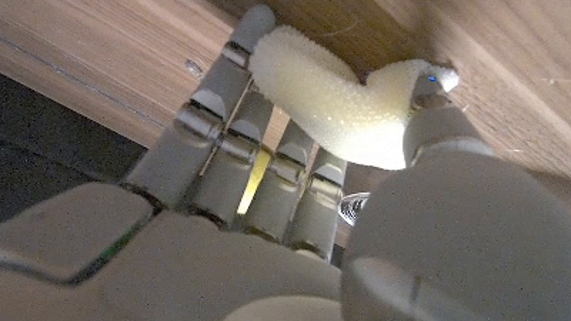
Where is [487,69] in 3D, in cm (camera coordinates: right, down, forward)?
(6.2, -2.6, 9.9)

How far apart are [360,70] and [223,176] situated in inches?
2.45

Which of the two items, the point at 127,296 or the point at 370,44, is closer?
the point at 127,296

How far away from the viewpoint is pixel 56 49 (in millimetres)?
223

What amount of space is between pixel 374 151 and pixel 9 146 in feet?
2.218

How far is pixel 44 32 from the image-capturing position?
205mm

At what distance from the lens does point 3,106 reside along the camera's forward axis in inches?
21.42

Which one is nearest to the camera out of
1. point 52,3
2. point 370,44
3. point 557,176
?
point 370,44

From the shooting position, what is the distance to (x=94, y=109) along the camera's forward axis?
324mm

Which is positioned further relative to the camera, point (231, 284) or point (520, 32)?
point (520, 32)

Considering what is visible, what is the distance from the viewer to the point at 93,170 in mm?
599

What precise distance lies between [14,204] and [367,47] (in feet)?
2.194

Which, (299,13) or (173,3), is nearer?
(299,13)

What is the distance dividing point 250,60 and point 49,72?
25.4 cm

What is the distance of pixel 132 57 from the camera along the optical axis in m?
0.189

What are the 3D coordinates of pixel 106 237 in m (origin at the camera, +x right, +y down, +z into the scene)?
(-0.035, 0.014, 0.061)

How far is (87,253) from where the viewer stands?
57mm

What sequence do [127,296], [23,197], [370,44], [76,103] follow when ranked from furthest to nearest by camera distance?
[23,197], [76,103], [370,44], [127,296]

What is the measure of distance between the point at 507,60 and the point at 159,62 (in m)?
0.164

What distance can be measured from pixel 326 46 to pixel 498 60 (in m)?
0.053

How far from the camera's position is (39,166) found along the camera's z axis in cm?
56.2

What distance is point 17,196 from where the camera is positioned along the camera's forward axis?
1.785ft

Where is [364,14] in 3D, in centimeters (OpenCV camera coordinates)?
(2.4, -4.2, 9.9)
